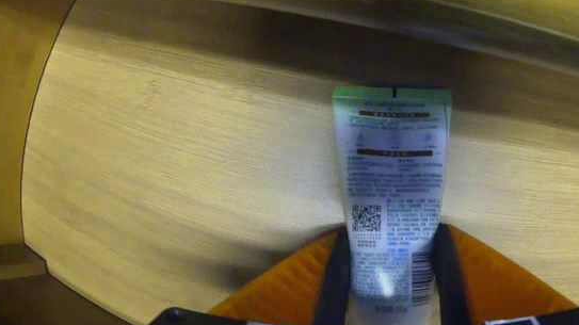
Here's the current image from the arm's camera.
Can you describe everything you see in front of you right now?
A white squeeze tube with a green end, covered in small printed text, a QR code and a barcode, is at my gripper. Behind it is a pale, wood-grained surface with darker brown edges around it. The orange and black parts of my gripper show at the bottom of the view.

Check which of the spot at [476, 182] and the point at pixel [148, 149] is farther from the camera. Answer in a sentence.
That's the point at pixel [148, 149].

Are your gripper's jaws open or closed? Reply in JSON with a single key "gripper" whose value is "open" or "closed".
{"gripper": "open"}

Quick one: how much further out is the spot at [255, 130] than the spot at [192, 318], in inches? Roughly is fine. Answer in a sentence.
Depth difference is 3 in.

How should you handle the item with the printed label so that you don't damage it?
Hold it gently by its sides, without squeezing hard enough to push out what's inside.

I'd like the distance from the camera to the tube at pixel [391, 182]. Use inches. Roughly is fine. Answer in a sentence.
The depth is 5 in.

